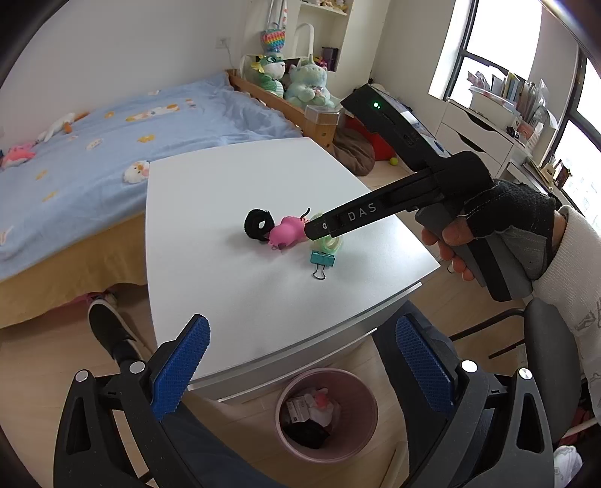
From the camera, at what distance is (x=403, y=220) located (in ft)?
3.672

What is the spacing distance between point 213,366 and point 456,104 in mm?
1084

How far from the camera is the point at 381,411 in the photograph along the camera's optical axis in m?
0.552

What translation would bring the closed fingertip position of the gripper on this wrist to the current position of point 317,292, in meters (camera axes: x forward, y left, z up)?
(0.100, -0.015, -0.004)

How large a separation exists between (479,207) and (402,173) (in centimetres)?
166.2

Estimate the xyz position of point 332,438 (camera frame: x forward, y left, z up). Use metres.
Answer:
(0.447, -0.074, -0.467)

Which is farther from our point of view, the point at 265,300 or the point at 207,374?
the point at 265,300

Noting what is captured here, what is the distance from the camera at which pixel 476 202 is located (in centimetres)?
11.4

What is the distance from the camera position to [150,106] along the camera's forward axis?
0.811 meters

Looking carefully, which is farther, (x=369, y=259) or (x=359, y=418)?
(x=359, y=418)

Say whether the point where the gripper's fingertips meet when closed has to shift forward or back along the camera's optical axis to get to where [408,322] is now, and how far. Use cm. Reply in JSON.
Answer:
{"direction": "back", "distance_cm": 3.4}

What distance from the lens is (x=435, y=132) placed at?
0.776 meters

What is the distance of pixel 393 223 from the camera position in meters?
0.325

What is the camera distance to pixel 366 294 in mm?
238

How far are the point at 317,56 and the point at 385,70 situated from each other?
1.895 feet

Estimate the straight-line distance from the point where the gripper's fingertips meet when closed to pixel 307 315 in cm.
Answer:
8.6

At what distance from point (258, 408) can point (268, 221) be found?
0.533 meters

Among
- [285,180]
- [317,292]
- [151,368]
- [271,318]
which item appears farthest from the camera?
[285,180]

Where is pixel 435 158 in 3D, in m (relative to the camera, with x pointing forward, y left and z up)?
(0.125, -0.088, 0.064)

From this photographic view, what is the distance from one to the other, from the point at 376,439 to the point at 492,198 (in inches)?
27.63

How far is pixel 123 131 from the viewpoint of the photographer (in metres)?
0.614

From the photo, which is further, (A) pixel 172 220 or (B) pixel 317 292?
(A) pixel 172 220

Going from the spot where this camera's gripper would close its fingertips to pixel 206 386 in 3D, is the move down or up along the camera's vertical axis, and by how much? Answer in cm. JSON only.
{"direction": "down", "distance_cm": 10.0}

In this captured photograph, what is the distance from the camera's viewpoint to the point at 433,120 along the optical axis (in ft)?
4.057

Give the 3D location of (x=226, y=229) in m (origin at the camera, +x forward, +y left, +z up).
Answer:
(0.264, 0.092, 0.029)

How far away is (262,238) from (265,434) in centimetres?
54.9

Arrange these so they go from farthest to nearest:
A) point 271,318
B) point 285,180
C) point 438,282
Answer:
point 438,282 → point 285,180 → point 271,318
